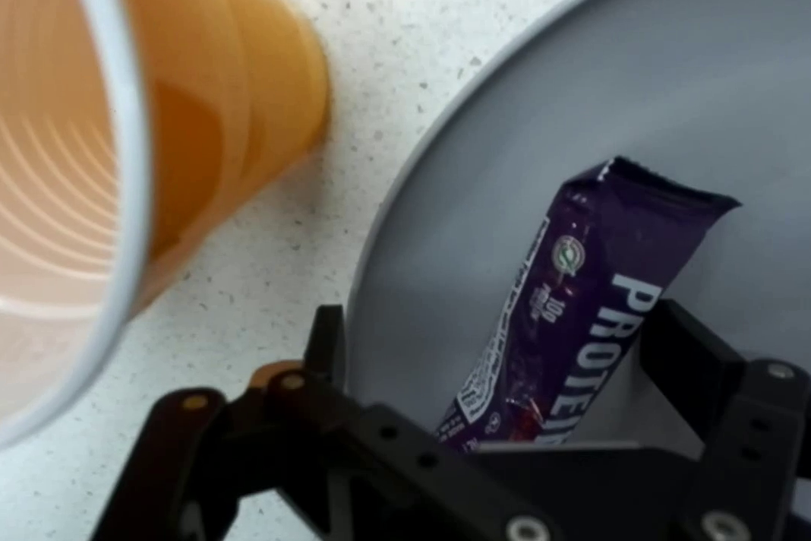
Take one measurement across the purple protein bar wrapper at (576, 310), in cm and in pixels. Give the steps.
Physical size ~ 3.5 cm
Endpoints: (521, 270), (628, 349)
Apparent size = sqrt((628 - 521)**2 + (349 - 270)**2) = 133 px
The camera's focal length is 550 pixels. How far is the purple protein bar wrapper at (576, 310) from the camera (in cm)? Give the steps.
Depth = focal length * physical size / apparent size = 550 * 3.5 / 133 = 14.5 cm
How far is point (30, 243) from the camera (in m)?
0.117
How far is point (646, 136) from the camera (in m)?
0.150
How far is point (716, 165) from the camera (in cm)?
14.9
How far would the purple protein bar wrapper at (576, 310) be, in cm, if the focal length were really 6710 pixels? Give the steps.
Depth = focal length * physical size / apparent size = 6710 * 3.5 / 133 = 176.6 cm
